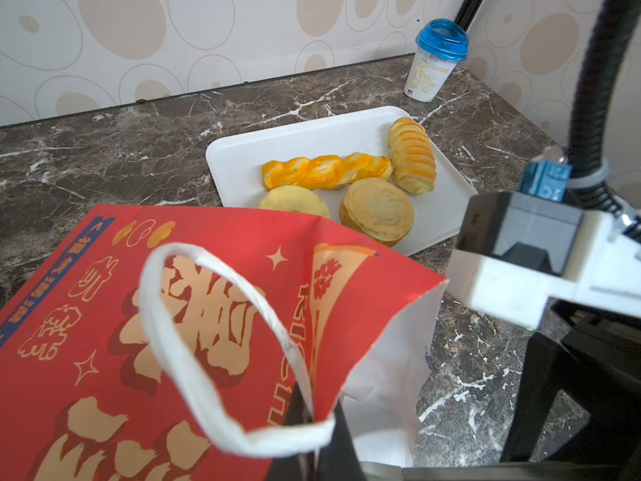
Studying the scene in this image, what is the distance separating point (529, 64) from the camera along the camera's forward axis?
2.113ft

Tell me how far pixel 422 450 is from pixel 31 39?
2.170 ft

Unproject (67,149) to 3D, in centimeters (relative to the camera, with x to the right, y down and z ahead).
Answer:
(-35.3, -11.9, 36.4)

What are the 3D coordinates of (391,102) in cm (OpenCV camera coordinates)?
(14.5, -26.5, 55.8)

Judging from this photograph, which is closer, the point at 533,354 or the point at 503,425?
the point at 533,354

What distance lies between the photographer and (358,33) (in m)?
0.60

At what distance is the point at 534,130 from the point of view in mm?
596

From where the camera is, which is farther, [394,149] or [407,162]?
[394,149]

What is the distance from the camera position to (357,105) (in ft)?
1.75

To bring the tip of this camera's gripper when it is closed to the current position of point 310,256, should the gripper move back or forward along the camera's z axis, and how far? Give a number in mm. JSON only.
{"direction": "forward", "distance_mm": 47}

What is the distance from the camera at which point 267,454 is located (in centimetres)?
6.4

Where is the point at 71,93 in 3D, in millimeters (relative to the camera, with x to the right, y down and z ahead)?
(-387, -213, 406)

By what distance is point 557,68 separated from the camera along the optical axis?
1.989ft

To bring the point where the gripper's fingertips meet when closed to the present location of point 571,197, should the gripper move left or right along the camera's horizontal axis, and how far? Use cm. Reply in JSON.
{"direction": "right", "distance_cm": 10.6}

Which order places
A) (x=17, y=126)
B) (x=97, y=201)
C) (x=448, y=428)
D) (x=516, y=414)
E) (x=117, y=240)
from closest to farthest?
(x=516, y=414) → (x=117, y=240) → (x=448, y=428) → (x=97, y=201) → (x=17, y=126)

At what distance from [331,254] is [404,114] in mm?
504

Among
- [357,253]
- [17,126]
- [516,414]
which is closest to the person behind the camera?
[357,253]

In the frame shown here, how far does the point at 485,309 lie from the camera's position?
101 mm

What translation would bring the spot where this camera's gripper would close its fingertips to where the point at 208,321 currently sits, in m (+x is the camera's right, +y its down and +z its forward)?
(-0.057, -0.011, 0.048)

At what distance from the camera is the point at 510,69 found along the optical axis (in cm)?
67.8

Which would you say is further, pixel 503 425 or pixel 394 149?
pixel 394 149

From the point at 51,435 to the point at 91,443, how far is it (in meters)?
0.03

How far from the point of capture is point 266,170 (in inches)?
14.52

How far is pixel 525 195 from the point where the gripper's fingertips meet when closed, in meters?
0.10

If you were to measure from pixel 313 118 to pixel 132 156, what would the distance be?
0.30 m

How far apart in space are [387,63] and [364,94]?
0.15m

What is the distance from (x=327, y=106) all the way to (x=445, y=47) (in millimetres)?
230
